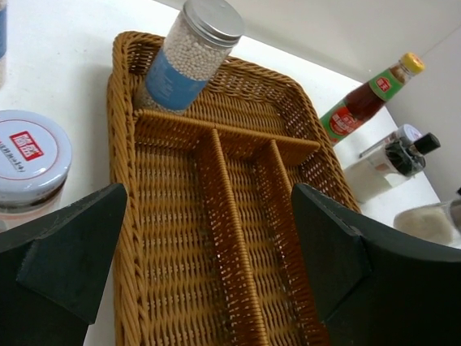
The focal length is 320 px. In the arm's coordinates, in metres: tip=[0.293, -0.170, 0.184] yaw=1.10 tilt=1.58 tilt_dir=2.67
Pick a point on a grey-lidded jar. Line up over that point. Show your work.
Grey-lidded jar: pixel (208, 28)
Spot straight below the gripper: (133, 266)
Error right in the image ≈ 0.004 m
Error up in the image ≈ 0.171 m
Image right, in the arm's axes = (cos(yaw), sin(yaw)) = (cos(1.10), sin(1.10)) = (0.454, 0.891)
Image up, in the arm's axes = (-sin(yaw), cos(yaw)) = (-0.891, 0.454)
Move = error right * image right + error up * image up = 0.004 * (0.454, 0.891) + 0.171 * (-0.891, 0.454) = (-0.151, 0.081) m
Target = tip + move = (0.293, -0.170) + (-0.151, 0.081) = (0.142, -0.089) m
Distance to move = sqrt((-0.151)^2 + 0.081^2) = 0.171 m
Lined up to begin with (within 0.02 m)? 0.171 >= 0.02, so no
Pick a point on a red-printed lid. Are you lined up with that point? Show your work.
Red-printed lid: pixel (16, 150)
Spot straight below the gripper: (133, 266)
Error right in the image ≈ -0.092 m
Error up in the image ≈ 0.043 m
Image right, in the arm's axes = (cos(yaw), sin(yaw)) = (cos(1.10), sin(1.10)) = (0.454, 0.891)
Image up, in the arm's axes = (-sin(yaw), cos(yaw)) = (-0.891, 0.454)
Move = error right * image right + error up * image up = -0.092 * (0.454, 0.891) + 0.043 * (-0.891, 0.454) = (-0.080, -0.062) m
Target = tip + move = (0.293, -0.170) + (-0.080, -0.062) = (0.213, -0.232) m
Distance to move = sqrt((-0.080)^2 + (-0.062)^2) = 0.101 m
Lined up (within 0.02 m)? 0.101 >= 0.02, so no
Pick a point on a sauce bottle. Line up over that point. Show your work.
Sauce bottle: pixel (361, 104)
Spot straight below the gripper: (133, 266)
Error right in the image ≈ 0.287 m
Error up in the image ≈ 0.281 m
Image right, in the arm's axes = (cos(yaw), sin(yaw)) = (cos(1.10), sin(1.10)) = (0.454, 0.891)
Image up, in the arm's axes = (-sin(yaw), cos(yaw)) = (-0.891, 0.454)
Move = error right * image right + error up * image up = 0.287 * (0.454, 0.891) + 0.281 * (-0.891, 0.454) = (-0.120, 0.383) m
Target = tip + move = (0.293, -0.170) + (-0.120, 0.383) = (0.173, 0.213) m
Distance to move = sqrt((-0.120)^2 + 0.383^2) = 0.401 m
Lined up to begin with (within 0.02 m)? 0.401 >= 0.02, so no
